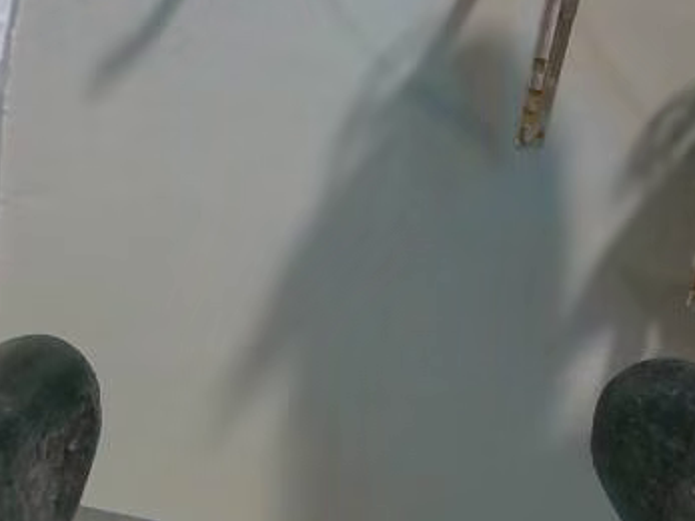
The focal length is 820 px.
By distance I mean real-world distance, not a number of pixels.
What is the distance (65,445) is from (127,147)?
0.130 metres

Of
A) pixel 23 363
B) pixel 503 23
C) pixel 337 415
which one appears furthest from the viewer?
pixel 337 415

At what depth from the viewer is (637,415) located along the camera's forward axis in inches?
3.75

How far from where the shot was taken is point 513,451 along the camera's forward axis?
0.218 meters

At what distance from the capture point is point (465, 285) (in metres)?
0.208

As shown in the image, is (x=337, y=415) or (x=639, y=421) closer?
(x=639, y=421)

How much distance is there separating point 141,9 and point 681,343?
0.159 metres

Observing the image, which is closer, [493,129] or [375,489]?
[493,129]

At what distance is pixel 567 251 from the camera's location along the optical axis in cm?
20.6

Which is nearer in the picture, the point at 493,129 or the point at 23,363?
the point at 23,363

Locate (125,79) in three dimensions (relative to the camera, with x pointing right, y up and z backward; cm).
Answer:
(-5.5, 4.5, -20.0)

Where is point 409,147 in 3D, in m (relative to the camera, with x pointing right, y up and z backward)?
(0.015, 0.027, -0.202)

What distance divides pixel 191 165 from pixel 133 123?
0.018 meters

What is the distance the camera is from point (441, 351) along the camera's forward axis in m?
0.212

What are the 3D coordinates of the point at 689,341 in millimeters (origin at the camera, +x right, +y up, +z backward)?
(87, -21, -210)

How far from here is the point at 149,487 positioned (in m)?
0.222

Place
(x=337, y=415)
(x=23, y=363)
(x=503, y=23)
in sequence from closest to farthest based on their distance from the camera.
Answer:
(x=23, y=363) < (x=503, y=23) < (x=337, y=415)

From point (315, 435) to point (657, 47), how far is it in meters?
0.129

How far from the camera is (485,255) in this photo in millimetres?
207

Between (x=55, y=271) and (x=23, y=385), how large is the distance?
137 mm

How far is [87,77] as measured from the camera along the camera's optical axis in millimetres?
200

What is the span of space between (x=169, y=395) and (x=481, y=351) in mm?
85

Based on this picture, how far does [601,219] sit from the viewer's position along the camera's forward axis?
0.205 metres
